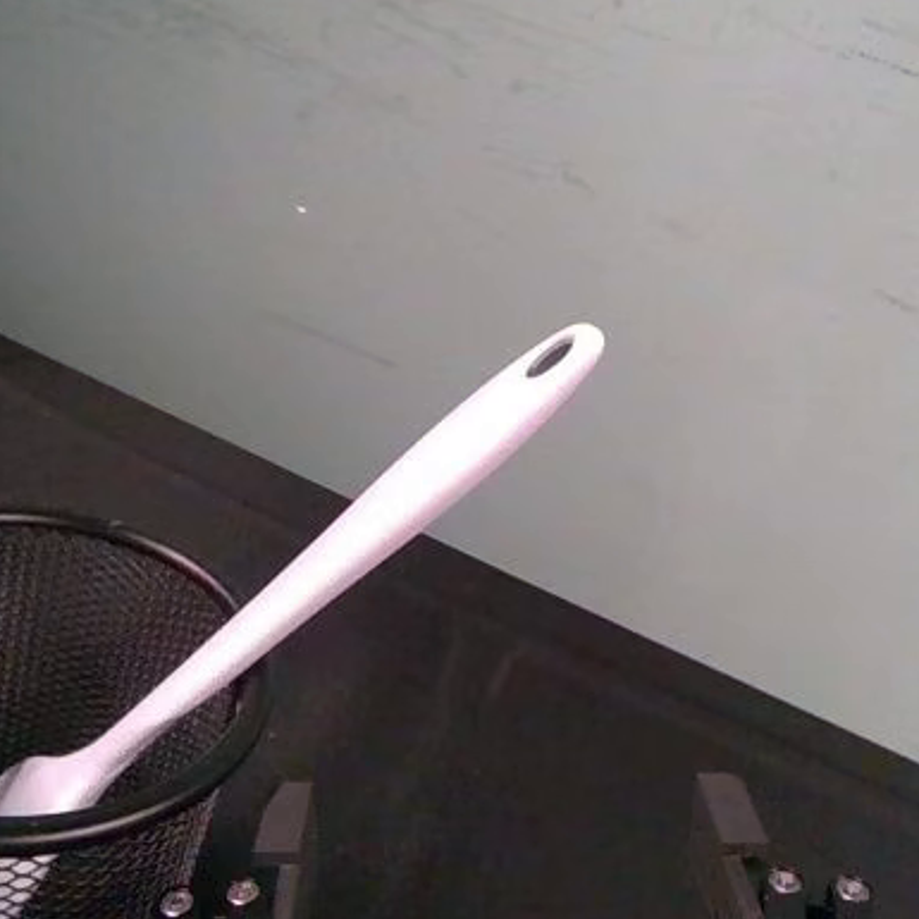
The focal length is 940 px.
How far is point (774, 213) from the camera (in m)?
0.622
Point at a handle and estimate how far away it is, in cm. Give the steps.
Position in the image: (523, 395)
Edges: (96, 767), (598, 332)
Apparent size = sqrt((598 - 96)^2 + (767 - 332)^2) = 664 px
Physical size: about 12.9 cm
Depth = focal length * physical size / apparent size = 940 * 12.9 / 664 = 18.3 cm
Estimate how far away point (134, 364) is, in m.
0.822
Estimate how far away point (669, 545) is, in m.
0.730
